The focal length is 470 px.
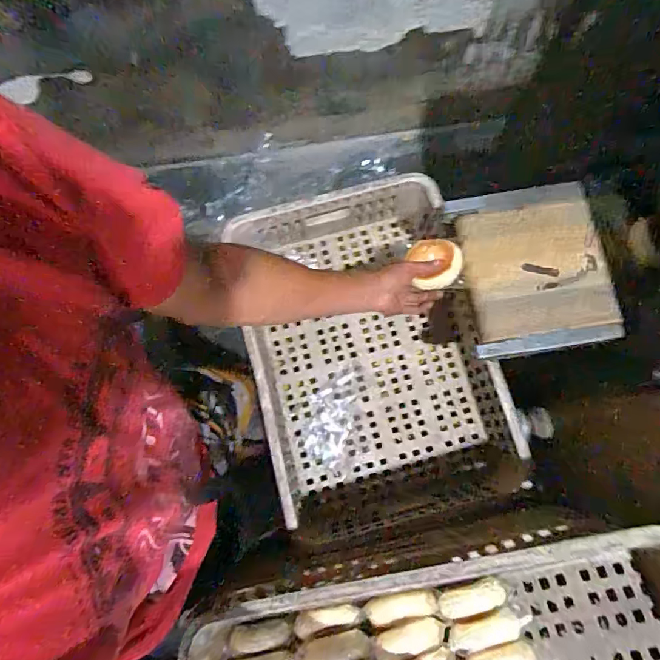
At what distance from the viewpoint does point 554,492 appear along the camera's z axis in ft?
2.738

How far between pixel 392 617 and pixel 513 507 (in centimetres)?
34.7

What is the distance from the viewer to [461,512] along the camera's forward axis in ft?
2.801

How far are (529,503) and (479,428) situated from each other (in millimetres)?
154

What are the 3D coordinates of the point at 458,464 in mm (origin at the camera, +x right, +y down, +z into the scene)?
(245, 257, 901)

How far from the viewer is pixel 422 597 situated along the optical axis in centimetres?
59.8

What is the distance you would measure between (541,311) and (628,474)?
1.151 ft

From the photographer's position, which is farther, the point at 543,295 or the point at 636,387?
the point at 636,387

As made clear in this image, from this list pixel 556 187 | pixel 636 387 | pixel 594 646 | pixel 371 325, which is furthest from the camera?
pixel 371 325

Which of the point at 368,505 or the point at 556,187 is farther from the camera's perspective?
the point at 368,505

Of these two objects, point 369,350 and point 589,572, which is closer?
point 589,572

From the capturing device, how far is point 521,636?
55.6 centimetres

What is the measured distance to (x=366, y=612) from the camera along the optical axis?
23.80 inches

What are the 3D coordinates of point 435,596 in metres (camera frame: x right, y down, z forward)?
(0.134, 0.335, 0.595)

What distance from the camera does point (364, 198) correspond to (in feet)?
3.116

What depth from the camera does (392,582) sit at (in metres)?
0.559

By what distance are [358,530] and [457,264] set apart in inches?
19.90

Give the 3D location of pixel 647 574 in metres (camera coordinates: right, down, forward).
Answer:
(0.399, 0.307, 0.593)

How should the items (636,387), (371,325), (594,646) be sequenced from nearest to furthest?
1. (594,646)
2. (636,387)
3. (371,325)

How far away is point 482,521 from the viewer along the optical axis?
0.835 m

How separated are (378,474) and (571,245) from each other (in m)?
0.530

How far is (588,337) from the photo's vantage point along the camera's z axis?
67.9cm

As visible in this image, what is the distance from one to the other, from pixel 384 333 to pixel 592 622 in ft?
1.892
